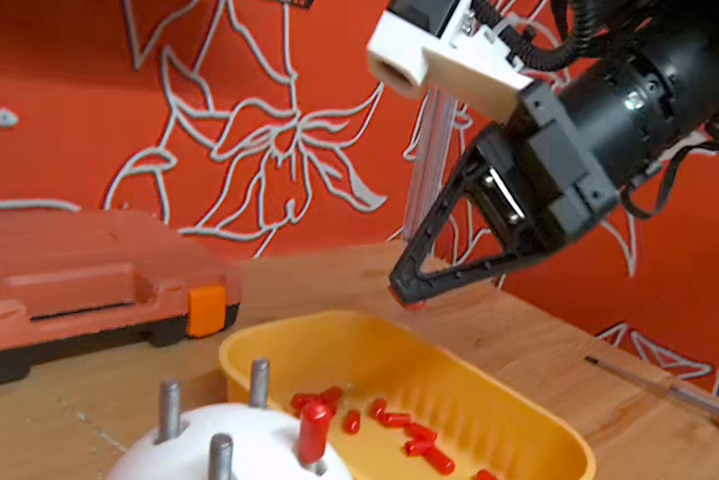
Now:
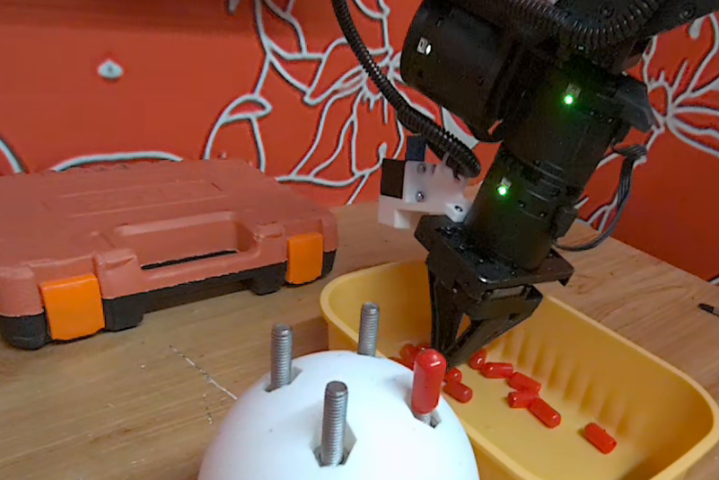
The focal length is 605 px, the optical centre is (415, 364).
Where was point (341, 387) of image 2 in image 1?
[226, 439]
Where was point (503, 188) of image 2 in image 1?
moved
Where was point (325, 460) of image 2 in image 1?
out of view
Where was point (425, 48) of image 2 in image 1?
moved
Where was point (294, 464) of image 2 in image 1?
out of view
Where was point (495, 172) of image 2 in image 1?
moved
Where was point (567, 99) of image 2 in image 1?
moved
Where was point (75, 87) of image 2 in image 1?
out of view
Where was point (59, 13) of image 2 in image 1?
out of view
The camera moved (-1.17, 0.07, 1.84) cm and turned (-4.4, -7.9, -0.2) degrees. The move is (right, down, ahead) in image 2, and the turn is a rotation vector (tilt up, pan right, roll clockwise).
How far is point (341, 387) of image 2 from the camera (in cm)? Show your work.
In image 1: (226, 439)
Lens distortion: small
Corrected for the turn = (226, 439) rotated by (4.4, 7.9, 0.2) degrees = (315, 390)
Disparity in x = 315 − 341 = -26 px
Pixels from centre = 315 − 415 = -100 px
Depth = (focal length × move right − pixels from centre × move ahead) ÷ disparity = (605 × (-1.17) − (-100) × 1.84) ÷ (-26) = (-707.85 − (-184)) ÷ (-26) = -523.85 ÷ (-26) = 20.1 cm
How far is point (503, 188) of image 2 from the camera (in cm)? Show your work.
In image 1: it moved, so can't triangulate
Estimated depth ≈ 34.5 cm
